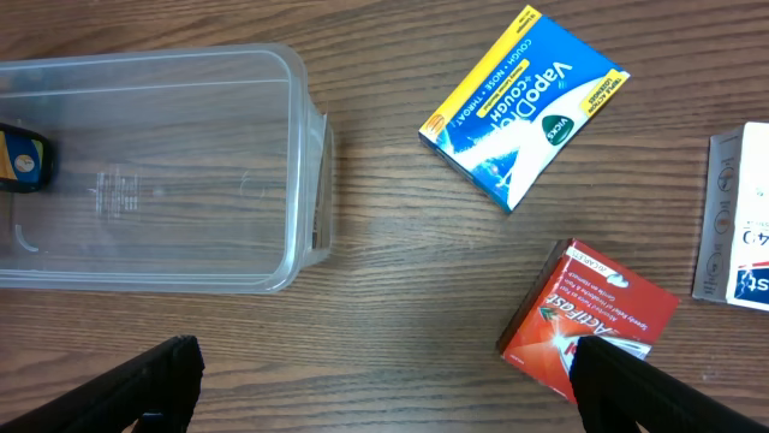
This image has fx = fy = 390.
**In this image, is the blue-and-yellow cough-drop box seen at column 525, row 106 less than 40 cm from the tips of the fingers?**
Yep.

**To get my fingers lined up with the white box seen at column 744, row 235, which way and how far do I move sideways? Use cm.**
Right by 20.4 cm.

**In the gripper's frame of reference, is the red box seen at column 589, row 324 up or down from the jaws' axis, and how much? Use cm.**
Down by 8.4 cm.

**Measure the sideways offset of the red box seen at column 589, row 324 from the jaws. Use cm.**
Right by 12.3 cm.

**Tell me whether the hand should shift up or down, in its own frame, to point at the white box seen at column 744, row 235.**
Down.

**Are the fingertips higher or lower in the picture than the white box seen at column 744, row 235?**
Lower.

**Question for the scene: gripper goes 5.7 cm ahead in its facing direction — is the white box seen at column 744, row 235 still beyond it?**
Yep.

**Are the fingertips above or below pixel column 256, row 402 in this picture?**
Above.

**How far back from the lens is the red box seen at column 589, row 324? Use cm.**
About 23.1 cm.

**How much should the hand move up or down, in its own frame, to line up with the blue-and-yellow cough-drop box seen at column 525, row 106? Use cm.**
Up by 3.1 cm.

